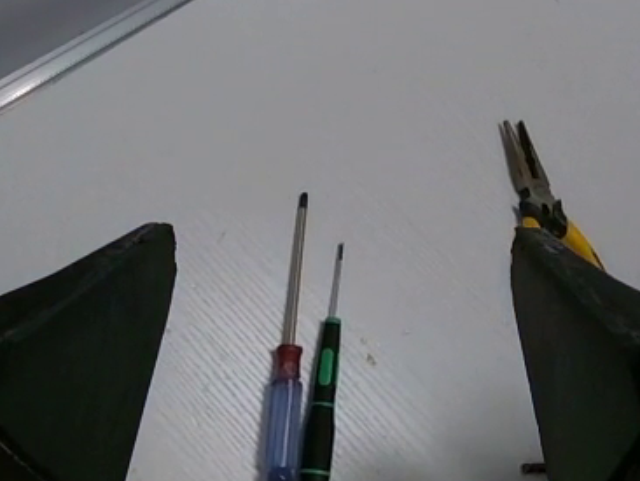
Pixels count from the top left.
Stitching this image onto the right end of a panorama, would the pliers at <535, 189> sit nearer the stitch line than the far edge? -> No.
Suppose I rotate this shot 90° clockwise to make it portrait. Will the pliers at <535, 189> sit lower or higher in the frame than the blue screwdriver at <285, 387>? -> Lower.
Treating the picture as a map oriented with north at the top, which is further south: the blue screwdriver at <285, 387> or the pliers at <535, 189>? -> The blue screwdriver.
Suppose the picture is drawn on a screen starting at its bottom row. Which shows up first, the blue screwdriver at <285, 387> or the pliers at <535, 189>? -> The blue screwdriver.
